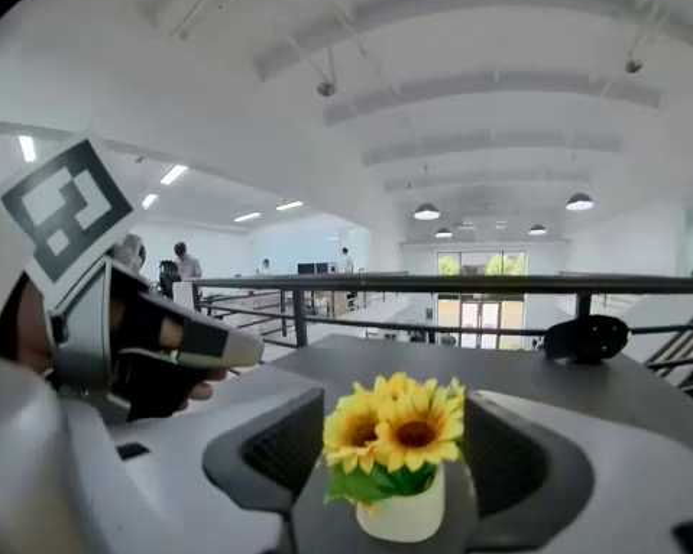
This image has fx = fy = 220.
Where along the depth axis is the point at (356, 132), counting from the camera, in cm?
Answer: 351.9 cm or so.
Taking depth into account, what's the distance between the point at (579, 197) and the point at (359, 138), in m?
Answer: Approximately 4.218 m.
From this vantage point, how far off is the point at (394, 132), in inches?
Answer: 133.2 in or so.
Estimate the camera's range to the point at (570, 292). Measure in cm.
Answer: It's about 56.3 cm away.
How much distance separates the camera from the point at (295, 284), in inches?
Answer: Its depth is about 48.1 in.
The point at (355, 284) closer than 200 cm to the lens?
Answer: Yes.
